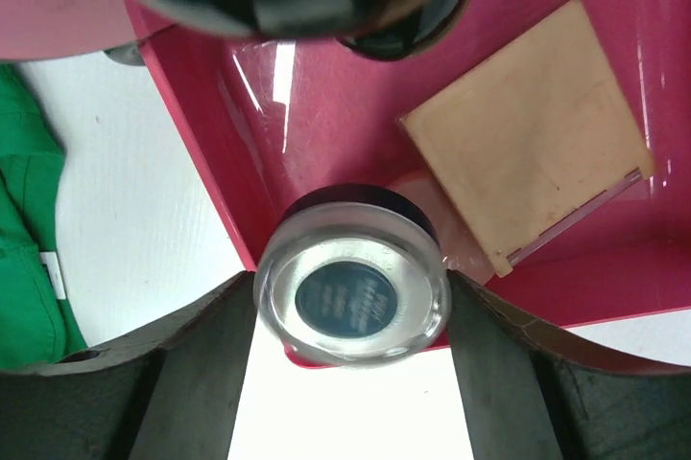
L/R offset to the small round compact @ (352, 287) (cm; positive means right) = 0.2
